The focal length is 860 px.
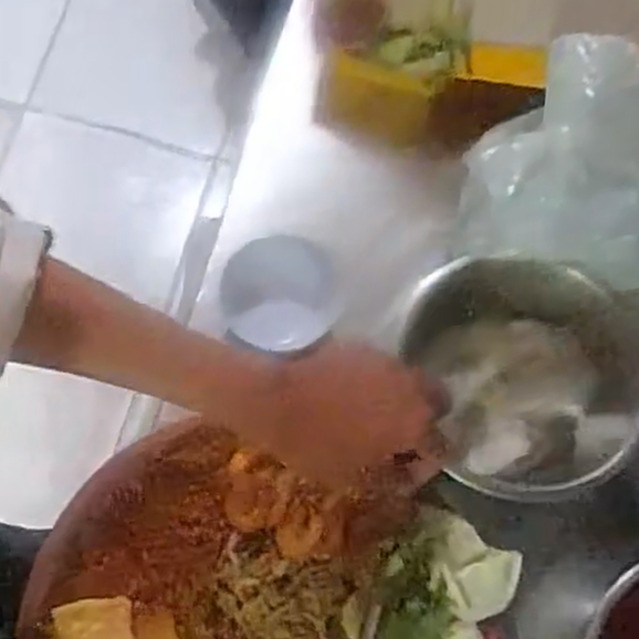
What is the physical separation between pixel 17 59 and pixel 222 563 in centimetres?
183.4

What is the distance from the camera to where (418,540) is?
1.915ft

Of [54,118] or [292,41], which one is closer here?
[292,41]

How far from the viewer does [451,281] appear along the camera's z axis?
65.7cm

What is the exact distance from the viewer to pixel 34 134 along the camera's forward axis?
66.23 inches

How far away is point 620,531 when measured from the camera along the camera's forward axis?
0.640 metres

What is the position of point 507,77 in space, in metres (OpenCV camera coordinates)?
(0.140, -0.182, 0.720)

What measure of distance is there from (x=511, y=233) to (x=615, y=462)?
6.58 inches

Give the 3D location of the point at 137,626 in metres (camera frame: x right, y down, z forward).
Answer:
(-0.123, 0.210, 0.559)

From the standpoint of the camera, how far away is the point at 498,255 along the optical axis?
63.1 centimetres

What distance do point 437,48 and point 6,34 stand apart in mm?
1640

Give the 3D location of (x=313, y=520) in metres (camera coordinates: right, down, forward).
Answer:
(-0.004, 0.141, 0.599)

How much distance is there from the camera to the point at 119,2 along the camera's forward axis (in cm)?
192.7

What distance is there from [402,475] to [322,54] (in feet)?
1.216

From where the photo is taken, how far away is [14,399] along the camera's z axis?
1505 millimetres

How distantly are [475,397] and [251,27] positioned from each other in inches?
55.62

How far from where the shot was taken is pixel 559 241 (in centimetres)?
61.7

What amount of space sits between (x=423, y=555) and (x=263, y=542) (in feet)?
0.367

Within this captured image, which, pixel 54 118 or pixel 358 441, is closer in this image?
pixel 358 441

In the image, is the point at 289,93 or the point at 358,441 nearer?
the point at 358,441

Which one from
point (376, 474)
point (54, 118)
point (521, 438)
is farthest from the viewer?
point (54, 118)

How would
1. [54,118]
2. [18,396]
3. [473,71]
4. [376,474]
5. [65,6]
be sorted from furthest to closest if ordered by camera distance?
1. [65,6]
2. [54,118]
3. [18,396]
4. [473,71]
5. [376,474]

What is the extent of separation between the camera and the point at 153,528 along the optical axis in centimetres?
60.2
